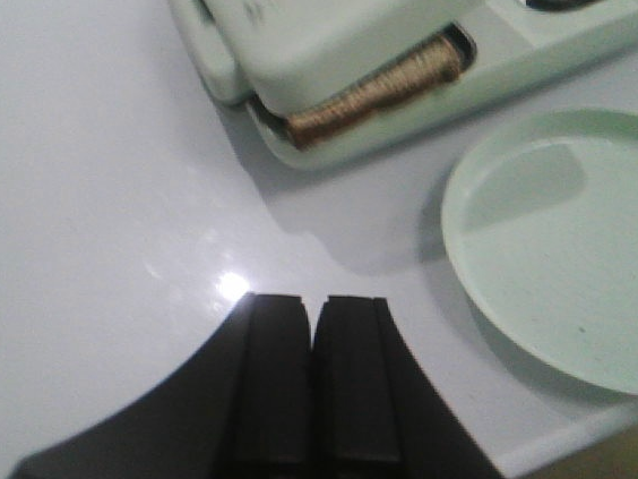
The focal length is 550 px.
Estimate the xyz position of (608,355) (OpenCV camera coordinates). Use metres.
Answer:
(0.148, 0.059, 0.292)

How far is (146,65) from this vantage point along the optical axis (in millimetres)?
460

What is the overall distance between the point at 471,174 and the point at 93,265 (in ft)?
0.82

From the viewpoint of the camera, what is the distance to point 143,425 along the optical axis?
0.07 m

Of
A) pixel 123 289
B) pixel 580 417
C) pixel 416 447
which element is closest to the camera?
pixel 416 447

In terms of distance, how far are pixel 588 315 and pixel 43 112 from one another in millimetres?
416

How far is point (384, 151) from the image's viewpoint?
387mm

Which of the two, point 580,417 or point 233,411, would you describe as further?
point 580,417

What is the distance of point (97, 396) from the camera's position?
1.043 ft

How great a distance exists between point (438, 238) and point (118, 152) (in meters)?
0.24

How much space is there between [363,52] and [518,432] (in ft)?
0.69

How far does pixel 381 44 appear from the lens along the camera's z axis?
29.6cm

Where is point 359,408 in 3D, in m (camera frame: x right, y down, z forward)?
(0.006, 0.024, 0.080)

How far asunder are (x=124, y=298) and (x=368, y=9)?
0.22 m

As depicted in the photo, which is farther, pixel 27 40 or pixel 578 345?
pixel 27 40

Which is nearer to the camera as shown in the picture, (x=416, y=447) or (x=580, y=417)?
(x=416, y=447)

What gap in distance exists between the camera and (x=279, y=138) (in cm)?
33.5

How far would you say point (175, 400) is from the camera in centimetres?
7.7

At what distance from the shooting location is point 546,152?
36.5 cm

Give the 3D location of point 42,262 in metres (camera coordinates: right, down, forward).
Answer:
(-0.182, 0.015, 0.368)

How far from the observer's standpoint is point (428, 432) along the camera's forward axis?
7.7 centimetres

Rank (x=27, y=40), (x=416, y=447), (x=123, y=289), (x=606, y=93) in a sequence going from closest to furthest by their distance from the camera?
(x=416, y=447) → (x=123, y=289) → (x=606, y=93) → (x=27, y=40)

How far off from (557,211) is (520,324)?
0.268 ft
